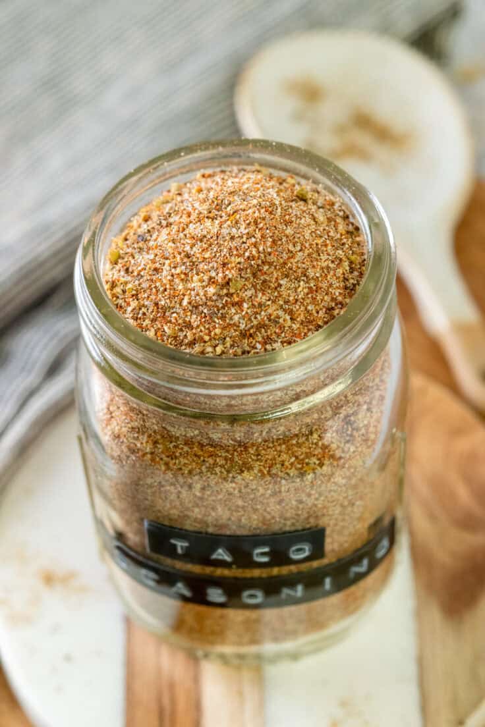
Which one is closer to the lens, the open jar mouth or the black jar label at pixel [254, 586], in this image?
the open jar mouth
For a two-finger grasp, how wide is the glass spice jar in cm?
7.6 centimetres
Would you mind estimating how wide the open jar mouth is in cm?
7.1 centimetres
